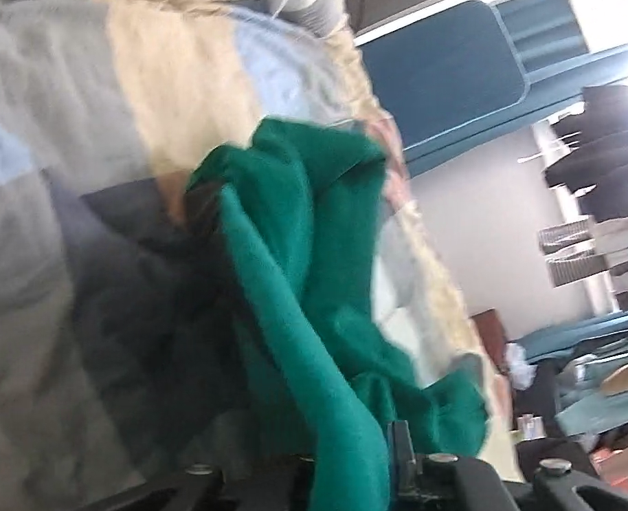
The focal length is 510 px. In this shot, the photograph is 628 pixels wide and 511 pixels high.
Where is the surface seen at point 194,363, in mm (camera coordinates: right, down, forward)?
(-83, 73, 346)

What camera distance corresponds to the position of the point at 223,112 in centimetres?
54.7

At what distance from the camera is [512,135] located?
7.903 feet

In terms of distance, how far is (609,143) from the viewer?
1.451 meters

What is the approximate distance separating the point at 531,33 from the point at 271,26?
190.8cm

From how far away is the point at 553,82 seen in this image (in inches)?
84.99

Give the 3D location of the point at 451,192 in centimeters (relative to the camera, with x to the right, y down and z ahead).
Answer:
(70.3, -33.7, 261.1)

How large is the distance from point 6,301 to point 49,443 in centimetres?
7.7

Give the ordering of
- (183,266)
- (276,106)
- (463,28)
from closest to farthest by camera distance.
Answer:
(183,266) < (276,106) < (463,28)

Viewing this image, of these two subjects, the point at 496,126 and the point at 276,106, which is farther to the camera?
the point at 496,126

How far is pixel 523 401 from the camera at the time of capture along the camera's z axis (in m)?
2.245

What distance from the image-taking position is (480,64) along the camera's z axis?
4.902 ft

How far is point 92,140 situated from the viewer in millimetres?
340

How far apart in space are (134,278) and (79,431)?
0.104 metres

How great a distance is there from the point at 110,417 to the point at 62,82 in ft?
0.753

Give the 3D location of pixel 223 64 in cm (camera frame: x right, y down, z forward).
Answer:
(-11.1, -22.8, 58.1)

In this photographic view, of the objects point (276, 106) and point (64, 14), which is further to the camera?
point (276, 106)

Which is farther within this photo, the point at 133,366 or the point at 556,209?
the point at 556,209

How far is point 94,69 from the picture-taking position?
0.368 m

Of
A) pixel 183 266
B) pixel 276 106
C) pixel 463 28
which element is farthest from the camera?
pixel 463 28

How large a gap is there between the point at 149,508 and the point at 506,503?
0.209 feet

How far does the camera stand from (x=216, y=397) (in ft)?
1.152

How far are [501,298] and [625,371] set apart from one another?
1073 millimetres
